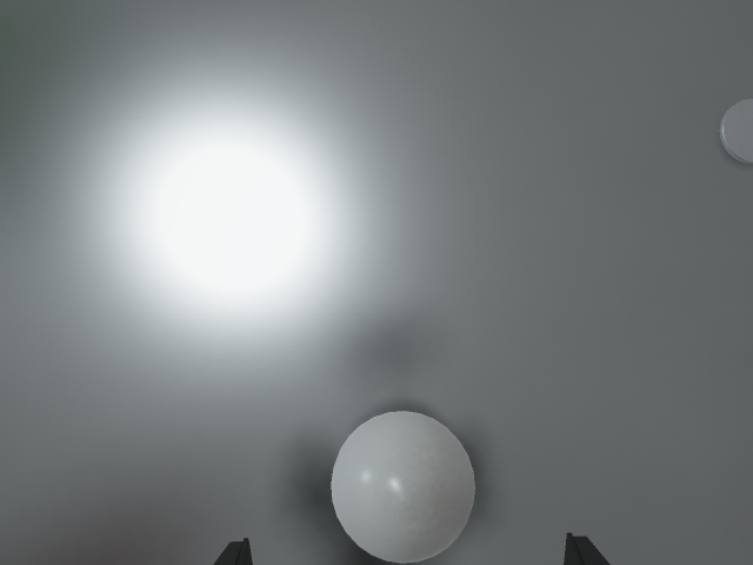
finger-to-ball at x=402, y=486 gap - 29 mm
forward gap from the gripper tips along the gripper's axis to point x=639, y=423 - 69 mm
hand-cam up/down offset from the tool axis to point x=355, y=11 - up: 106 mm
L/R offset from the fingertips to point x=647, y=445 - right: 78 mm
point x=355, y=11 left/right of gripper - left
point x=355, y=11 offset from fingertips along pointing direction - 131 mm
